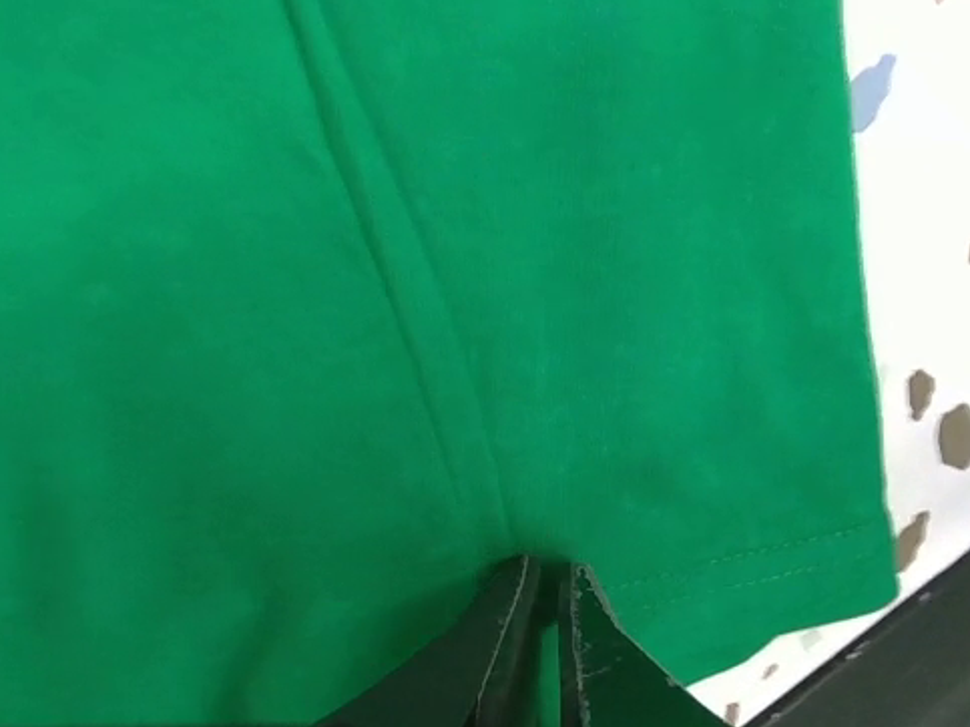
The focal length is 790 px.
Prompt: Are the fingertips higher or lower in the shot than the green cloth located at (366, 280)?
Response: lower

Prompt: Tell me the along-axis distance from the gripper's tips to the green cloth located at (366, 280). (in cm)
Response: 2.1 cm

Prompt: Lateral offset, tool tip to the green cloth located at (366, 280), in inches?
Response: 1.1 in left

